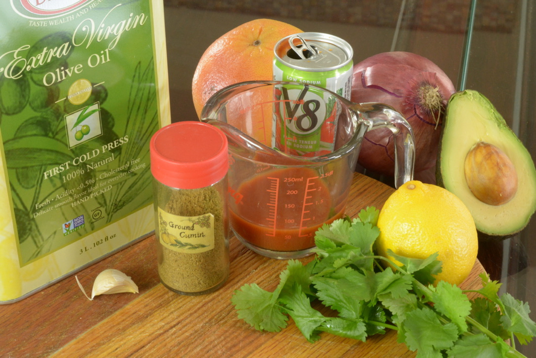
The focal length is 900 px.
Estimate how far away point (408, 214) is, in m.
0.55
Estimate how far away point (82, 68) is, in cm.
53.8
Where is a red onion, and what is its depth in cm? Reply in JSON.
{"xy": [406, 98], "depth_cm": 67.4}
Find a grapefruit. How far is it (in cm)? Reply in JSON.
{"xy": [238, 57], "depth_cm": 66.3}
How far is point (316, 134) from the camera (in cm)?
61.4
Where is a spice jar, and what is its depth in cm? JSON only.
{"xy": [190, 206], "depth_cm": 53.9}
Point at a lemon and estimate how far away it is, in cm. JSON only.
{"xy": [428, 228], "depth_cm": 54.4}
